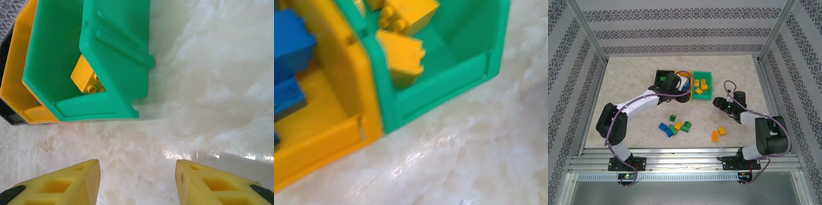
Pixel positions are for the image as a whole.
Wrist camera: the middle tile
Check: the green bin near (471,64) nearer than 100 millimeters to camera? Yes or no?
No

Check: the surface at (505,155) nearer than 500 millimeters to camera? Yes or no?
Yes

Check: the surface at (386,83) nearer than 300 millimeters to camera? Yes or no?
Yes

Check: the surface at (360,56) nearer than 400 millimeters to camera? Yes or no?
Yes

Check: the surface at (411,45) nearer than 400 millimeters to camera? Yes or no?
Yes

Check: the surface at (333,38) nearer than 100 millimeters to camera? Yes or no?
No

